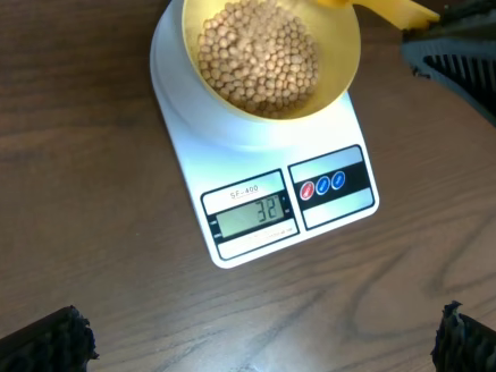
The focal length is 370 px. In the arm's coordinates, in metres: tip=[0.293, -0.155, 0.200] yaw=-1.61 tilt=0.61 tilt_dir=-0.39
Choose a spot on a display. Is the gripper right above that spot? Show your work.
Display: at (261, 211)
Where the gripper would land: (203, 274)
Error right in the image ≈ 0.042 m
Error up in the image ≈ 0.051 m
Image right, in the arm's axes = (cos(yaw), sin(yaw)) = (cos(-1.61), sin(-1.61)) = (-0.039, -0.999)
Image up, in the arm's axes = (-sin(yaw), cos(yaw)) = (0.999, -0.039)
Move = error right × image right + error up × image up = 0.042 × (-0.039, -0.999) + 0.051 × (0.999, -0.039) = (0.049, -0.044) m
New position = tip + move = (0.293, -0.155) + (0.049, -0.044) = (0.342, -0.199) m
Distance to move = √(0.049² + (-0.044)²) = 0.066 m
Lined up (within 0.02 m)? 0.066 ≥ 0.02, so no
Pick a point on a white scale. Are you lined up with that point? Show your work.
White scale: at (279, 177)
Where the gripper would land: (203, 274)
Error right in the image ≈ 0.055 m
Error up in the image ≈ 0.077 m
Image right, in the arm's axes = (cos(yaw), sin(yaw)) = (cos(-1.61), sin(-1.61)) = (-0.039, -0.999)
Image up, in the arm's axes = (-sin(yaw), cos(yaw)) = (0.999, -0.039)
Move = error right × image right + error up × image up = 0.055 × (-0.039, -0.999) + 0.077 × (0.999, -0.039) = (0.075, -0.058) m
New position = tip + move = (0.293, -0.155) + (0.075, -0.058) = (0.368, -0.213) m
Distance to move = √(0.075² + (-0.058)²) = 0.095 m
Lined up (within 0.02 m)? 0.095 ≥ 0.02, so no
